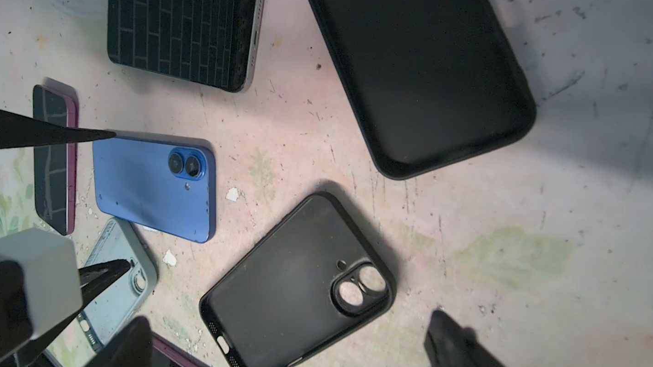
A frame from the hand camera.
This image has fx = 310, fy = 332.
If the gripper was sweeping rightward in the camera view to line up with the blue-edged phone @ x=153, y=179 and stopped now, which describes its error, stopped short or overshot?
overshot
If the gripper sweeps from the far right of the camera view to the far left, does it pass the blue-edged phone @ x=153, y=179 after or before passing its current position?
after
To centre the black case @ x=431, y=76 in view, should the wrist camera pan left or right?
right
